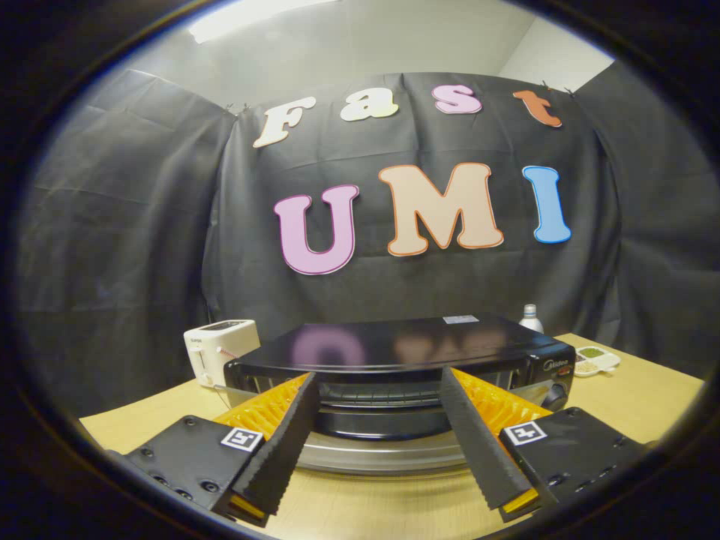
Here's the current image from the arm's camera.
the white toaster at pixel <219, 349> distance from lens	43.4 centimetres
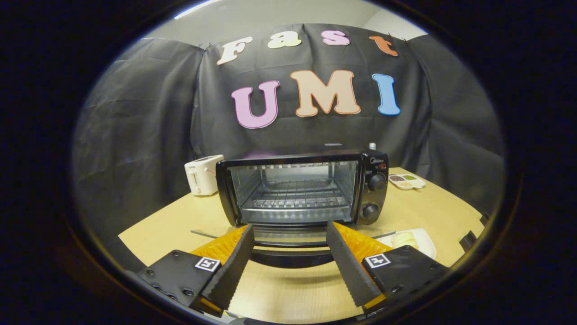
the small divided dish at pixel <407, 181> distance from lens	47.2 centimetres
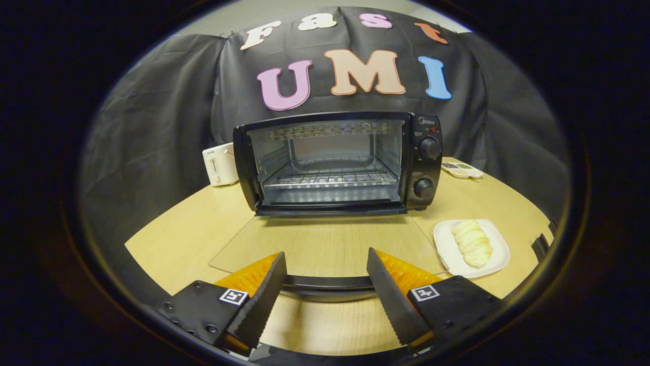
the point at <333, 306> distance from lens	14.3 centimetres
